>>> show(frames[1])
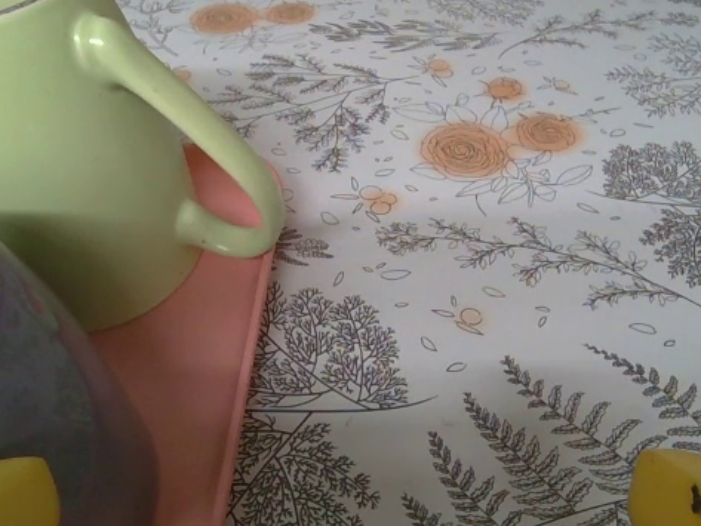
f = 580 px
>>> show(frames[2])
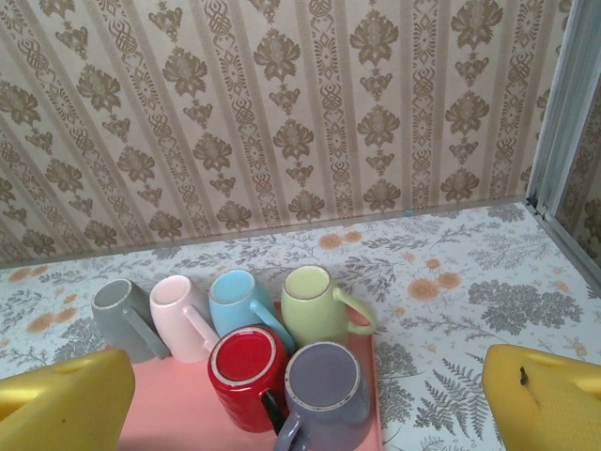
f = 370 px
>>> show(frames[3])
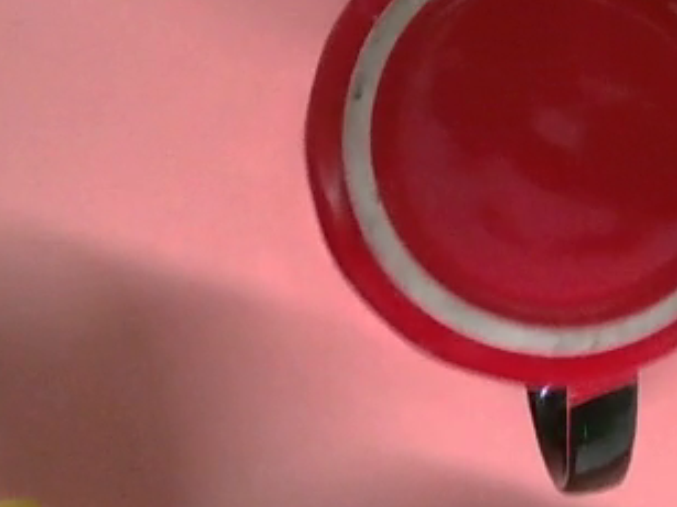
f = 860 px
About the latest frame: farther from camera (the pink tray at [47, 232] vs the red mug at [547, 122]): The pink tray.
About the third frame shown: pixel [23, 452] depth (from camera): 23.4 centimeters.
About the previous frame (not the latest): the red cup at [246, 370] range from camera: 37.1 centimeters.
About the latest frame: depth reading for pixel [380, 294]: 13.9 centimeters.
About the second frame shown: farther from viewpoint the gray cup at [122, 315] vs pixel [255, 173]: Pixel [255, 173].
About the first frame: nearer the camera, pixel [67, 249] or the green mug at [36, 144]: The green mug at [36, 144].
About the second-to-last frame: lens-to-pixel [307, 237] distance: 66.0 centimeters.
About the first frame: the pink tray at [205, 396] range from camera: 18.0 centimeters.
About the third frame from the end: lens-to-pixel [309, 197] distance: 24.4 centimeters.
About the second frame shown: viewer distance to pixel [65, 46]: 52.6 centimeters.
